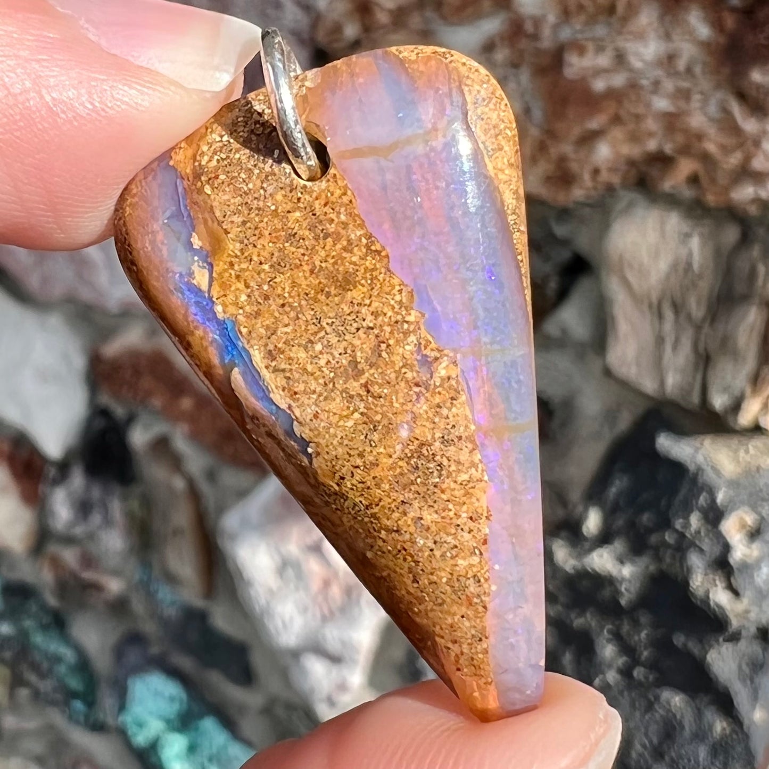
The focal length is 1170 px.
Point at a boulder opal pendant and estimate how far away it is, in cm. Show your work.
Pixel: (373, 338)
Edges: (295, 79), (507, 711)
Size in pixels = sqrt((507 - 295)^2 + (711 - 79)^2) = 667 px
Physical size: about 3.6 cm
Distance from the camera = focal length * physical size / size in pixels = 1170 * 3.6 / 667 = 6.3 cm
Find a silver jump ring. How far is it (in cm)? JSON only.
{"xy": [286, 104], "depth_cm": 6.2}
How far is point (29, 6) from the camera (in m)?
0.07
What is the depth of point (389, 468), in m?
0.06
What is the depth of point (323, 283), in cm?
6.3
